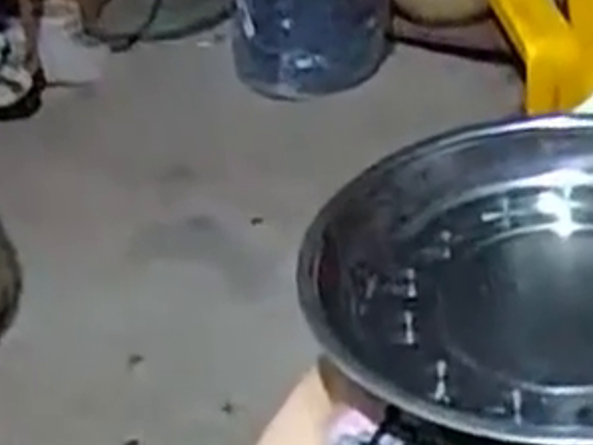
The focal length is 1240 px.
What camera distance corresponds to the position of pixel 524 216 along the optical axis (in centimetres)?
50.3

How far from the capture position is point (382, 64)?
2598 mm

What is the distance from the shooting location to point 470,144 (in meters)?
0.519

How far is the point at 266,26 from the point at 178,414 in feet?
3.496

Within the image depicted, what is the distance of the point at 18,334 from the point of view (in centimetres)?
180.6

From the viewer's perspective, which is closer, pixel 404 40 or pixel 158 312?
pixel 158 312

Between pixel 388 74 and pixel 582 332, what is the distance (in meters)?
2.206

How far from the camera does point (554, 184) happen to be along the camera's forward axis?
505mm

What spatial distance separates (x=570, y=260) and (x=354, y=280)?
0.288 feet

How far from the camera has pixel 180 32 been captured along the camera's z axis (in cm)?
287.5

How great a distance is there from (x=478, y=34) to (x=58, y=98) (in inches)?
35.58

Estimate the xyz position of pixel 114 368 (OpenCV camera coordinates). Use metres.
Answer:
(-0.254, 0.204, 1.788)

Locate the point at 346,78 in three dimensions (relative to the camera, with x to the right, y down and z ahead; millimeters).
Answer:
(107, -307, 2633)

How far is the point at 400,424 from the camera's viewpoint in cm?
40.5

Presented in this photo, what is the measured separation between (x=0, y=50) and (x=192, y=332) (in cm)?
89.1

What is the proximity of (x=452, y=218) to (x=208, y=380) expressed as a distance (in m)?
1.279

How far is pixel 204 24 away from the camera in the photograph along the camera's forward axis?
108.84 inches

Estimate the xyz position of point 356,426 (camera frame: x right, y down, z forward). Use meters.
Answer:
(0.020, 0.067, 0.416)

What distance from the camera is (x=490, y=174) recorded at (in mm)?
512
